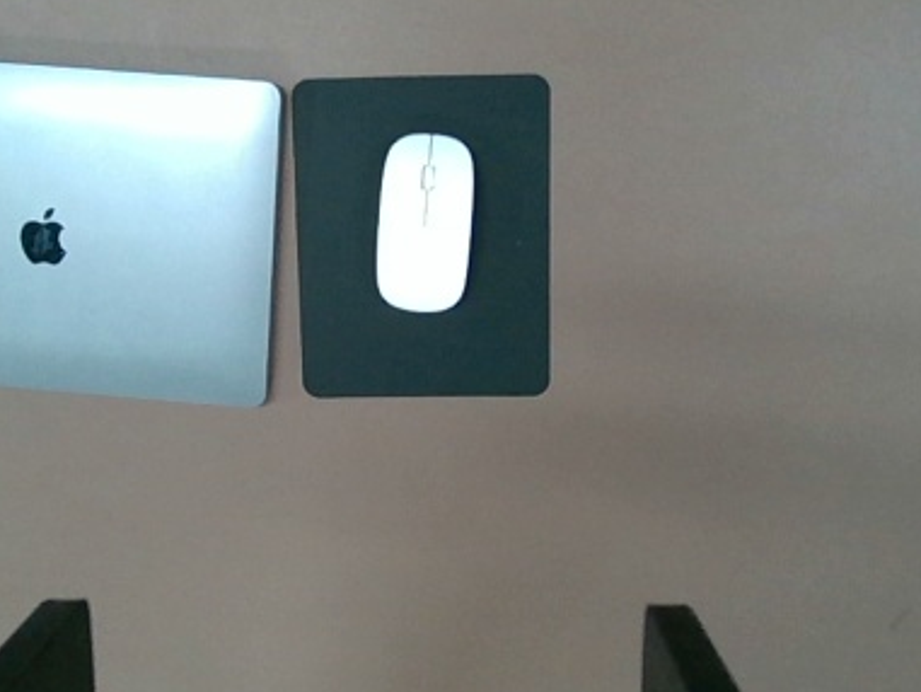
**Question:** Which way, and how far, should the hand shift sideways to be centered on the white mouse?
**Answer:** 0.010 m to the right

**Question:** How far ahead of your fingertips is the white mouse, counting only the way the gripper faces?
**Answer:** about 0.435 m

